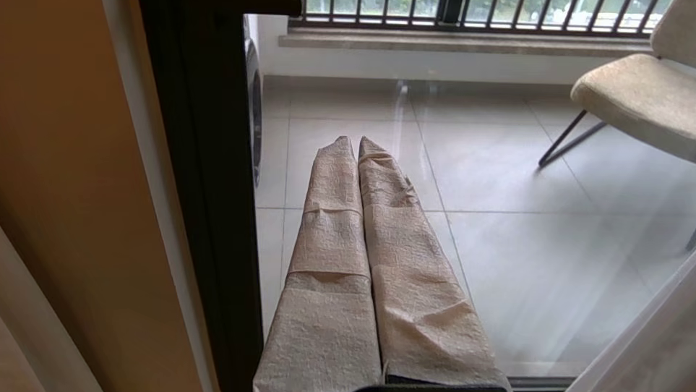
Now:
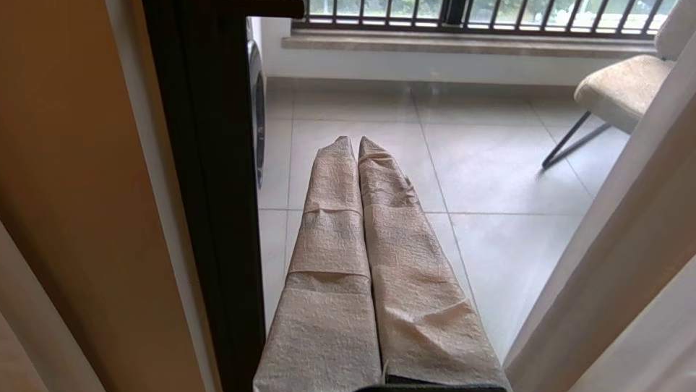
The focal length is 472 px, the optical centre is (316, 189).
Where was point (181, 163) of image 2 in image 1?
[178, 162]
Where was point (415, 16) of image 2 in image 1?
[412, 15]
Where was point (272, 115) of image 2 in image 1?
[269, 114]
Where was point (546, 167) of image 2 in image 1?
[542, 165]
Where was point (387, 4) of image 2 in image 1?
[384, 3]
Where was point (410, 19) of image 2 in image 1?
[406, 17]
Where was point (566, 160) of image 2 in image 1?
[562, 159]
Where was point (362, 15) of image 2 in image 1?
[359, 14]
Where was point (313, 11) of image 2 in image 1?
[310, 9]
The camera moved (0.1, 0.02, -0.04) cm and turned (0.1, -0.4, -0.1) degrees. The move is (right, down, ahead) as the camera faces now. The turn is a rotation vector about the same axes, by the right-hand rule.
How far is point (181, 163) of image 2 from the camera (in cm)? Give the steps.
Match in image 1: (178, 162)
Lens distortion: small
With the camera's turn undone = (178, 162) rotated by (-0.1, 0.4, 0.1) degrees = (182, 163)
Shift in x = 182 - 181 = 1 px, too small to triangulate
Depth: about 63.6 cm
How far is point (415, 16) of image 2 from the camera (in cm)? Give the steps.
Match in image 1: (412, 15)
Lens distortion: small
With the camera's turn undone = (412, 15) rotated by (-0.1, 0.4, 0.1) degrees = (416, 16)
Shift in x = 416 - 415 = 1 px, too small to triangulate
Depth: about 208.6 cm
